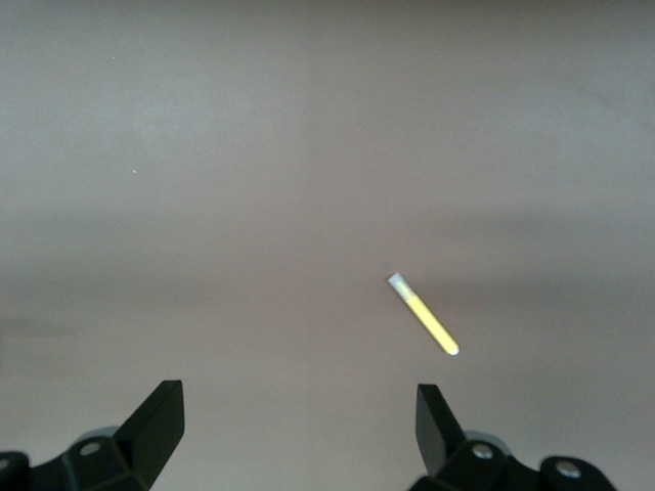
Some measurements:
Q: Say the depth of the spot at (x=341, y=238). [millimetres] Digits only.
A: 495
Q: In the actual world, the spot at (x=341, y=238) is how far from the spot at (x=413, y=288), in millimetres? Digits only.
A: 113
Q: Estimate the real-world distance between the spot at (x=638, y=250) and the spot at (x=235, y=291). [millimetres] Digits only.
A: 502
Q: How far back from the lens is the spot at (x=235, y=291), in millimetres? Digits only.
A: 519
Q: Give me the range from the camera to the spot at (x=286, y=389). [millimetres] Digits only.
A: 548
Q: Please report the distance between the lens and the spot at (x=413, y=288). [millimetres] Digits only.
A: 503
Q: Could you work out the distance between the spot at (x=220, y=161) and the spot at (x=92, y=89), in millimetres? Digits only.
A: 175
